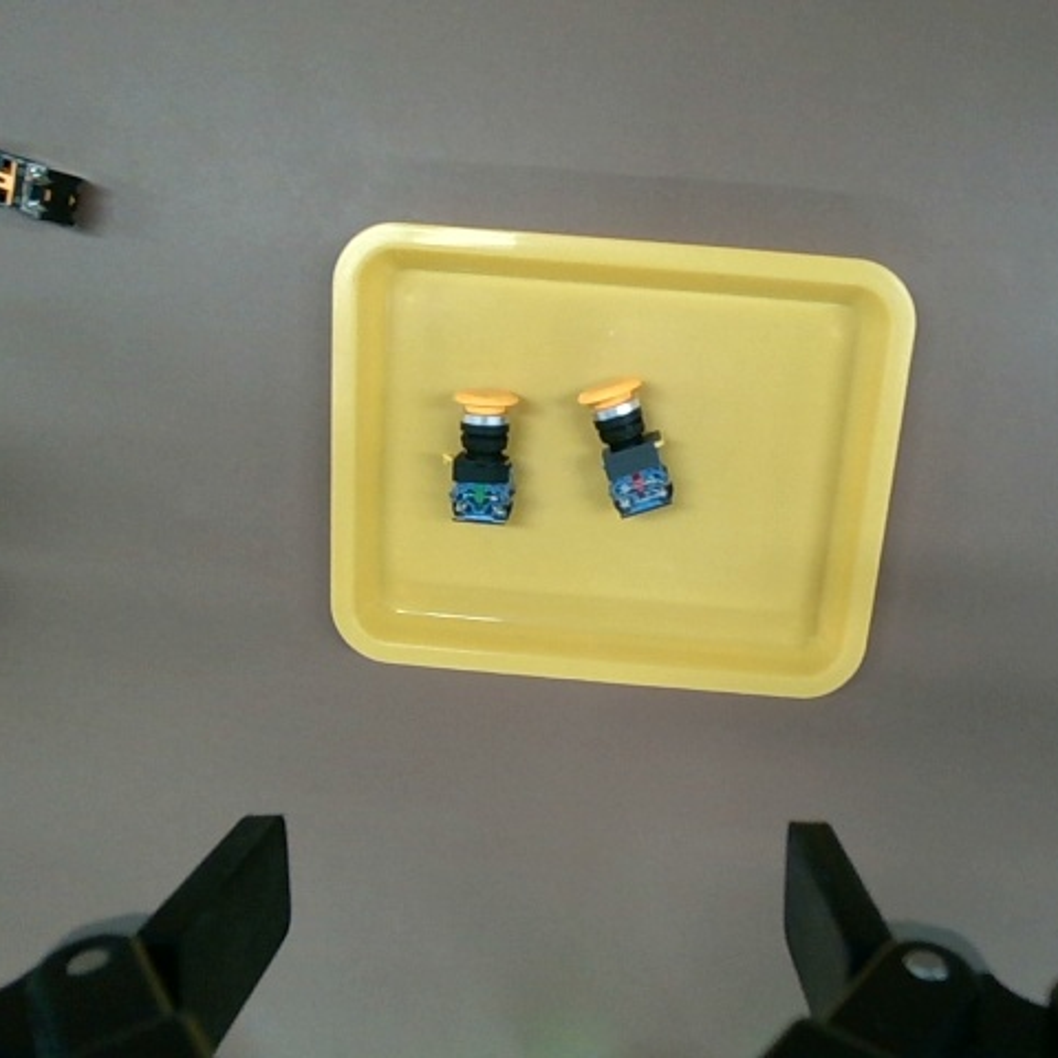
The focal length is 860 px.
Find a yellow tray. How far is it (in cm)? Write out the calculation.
Pixel: (620, 254)
Endpoints: (331, 436), (893, 484)
Size in pixels = √((893 − 331)² + (484 − 436)²) = 564 px
Physical size ≈ 33.5 cm
Distance = focal length × physical size / size in pixels = 860 × 33.5 / 564 = 51.1 cm
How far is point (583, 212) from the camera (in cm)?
49.7
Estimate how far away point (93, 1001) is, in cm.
9.8
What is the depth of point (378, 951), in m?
0.62
